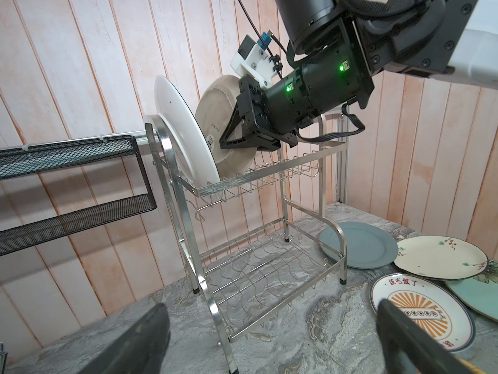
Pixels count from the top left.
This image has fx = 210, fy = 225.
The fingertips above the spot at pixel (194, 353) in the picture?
Yes.

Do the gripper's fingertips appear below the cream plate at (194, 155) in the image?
Yes.

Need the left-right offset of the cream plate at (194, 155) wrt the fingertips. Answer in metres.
It comes to 0.103 m left.

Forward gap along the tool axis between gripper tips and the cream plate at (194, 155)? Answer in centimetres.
Around 21.8 cm to go.

